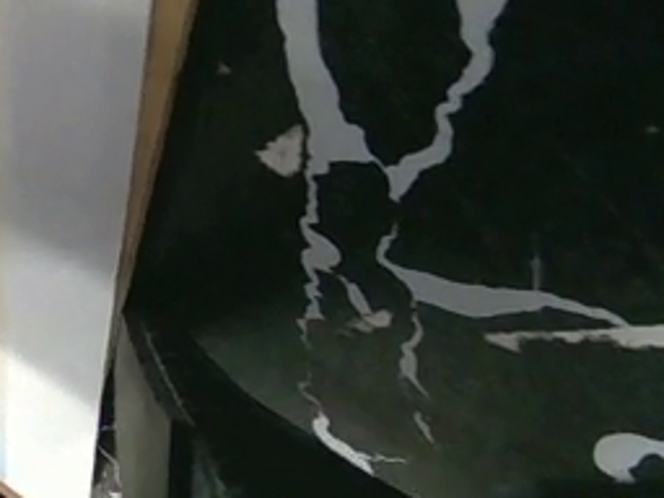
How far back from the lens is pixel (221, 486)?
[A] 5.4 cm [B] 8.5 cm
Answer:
B
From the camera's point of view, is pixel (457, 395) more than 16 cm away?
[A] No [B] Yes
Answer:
A
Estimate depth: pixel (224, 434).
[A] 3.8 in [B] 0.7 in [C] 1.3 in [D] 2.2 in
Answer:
A
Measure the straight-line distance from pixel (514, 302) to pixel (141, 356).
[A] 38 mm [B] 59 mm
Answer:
A
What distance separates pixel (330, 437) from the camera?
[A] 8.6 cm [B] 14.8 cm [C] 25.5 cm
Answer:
B
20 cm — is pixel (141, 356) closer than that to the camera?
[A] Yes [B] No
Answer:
A
